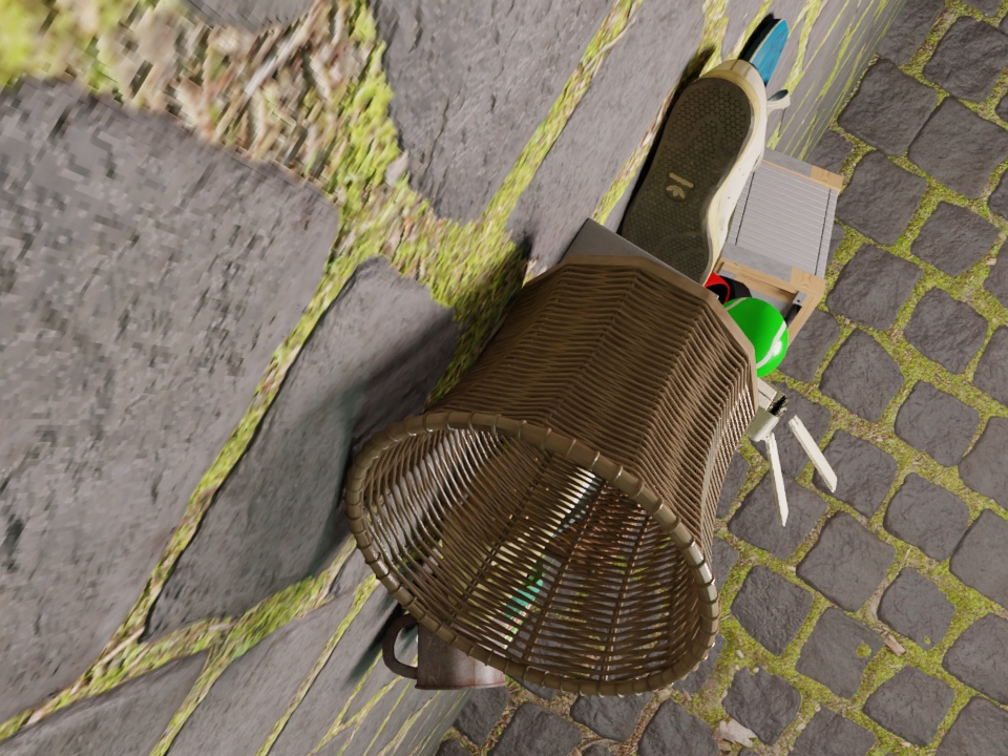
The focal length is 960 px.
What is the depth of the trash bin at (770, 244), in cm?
137.3
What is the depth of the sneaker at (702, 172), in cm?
85.3
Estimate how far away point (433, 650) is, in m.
0.914
